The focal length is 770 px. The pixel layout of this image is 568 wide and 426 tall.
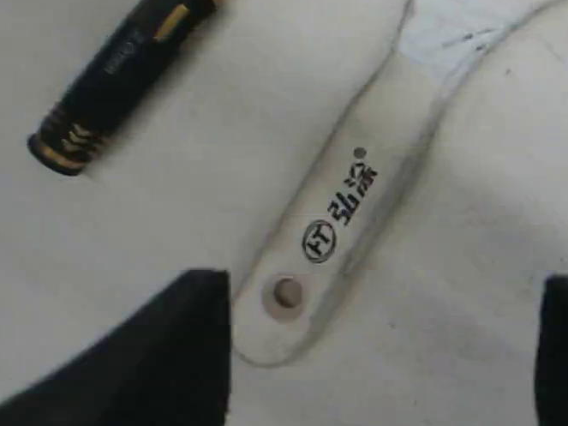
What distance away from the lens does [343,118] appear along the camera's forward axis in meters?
0.226

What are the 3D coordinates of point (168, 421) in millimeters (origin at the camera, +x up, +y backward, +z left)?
(-25, -95, 13)

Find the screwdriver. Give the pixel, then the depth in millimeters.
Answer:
(120, 61), 229 millimeters

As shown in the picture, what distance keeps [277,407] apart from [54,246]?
0.087m

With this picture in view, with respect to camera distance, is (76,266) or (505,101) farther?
(76,266)

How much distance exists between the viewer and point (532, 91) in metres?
0.213

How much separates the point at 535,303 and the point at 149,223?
12.0 centimetres

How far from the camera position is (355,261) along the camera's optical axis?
23.0 centimetres

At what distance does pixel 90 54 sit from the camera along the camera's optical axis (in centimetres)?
24.3

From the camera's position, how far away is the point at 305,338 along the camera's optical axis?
0.233 metres

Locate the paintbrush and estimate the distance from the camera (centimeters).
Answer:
(343,207), 22.4 centimeters

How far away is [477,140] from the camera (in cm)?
21.8

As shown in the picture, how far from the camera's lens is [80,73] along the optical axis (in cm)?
24.5

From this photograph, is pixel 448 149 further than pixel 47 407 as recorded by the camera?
Yes

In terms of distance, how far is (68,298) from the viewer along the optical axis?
25.5cm

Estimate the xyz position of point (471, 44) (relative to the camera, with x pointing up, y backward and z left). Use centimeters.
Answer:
(4.8, -21.3, -5.3)

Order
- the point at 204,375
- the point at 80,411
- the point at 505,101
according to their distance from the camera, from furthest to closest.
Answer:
the point at 505,101 > the point at 204,375 > the point at 80,411

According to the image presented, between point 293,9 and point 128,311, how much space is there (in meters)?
0.108
